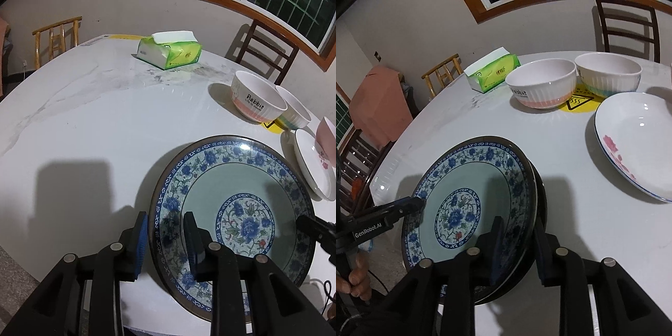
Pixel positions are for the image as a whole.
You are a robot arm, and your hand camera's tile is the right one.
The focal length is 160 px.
How much distance separates the camera from pixel [513, 253]?
98 mm or so.
How much distance separates the camera from the yellow warning sticker @ [581, 103]?
About 223 mm.
How much distance separates the camera from pixel [540, 265]?
The depth is 68 mm.
